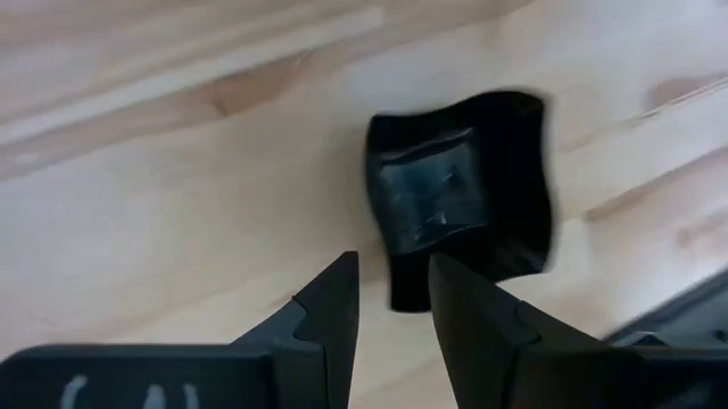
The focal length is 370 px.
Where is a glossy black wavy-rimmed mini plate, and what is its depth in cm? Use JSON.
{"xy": [458, 188], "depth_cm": 17.7}
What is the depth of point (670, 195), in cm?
24.6
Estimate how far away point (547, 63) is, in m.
0.198
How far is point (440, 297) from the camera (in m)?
0.093
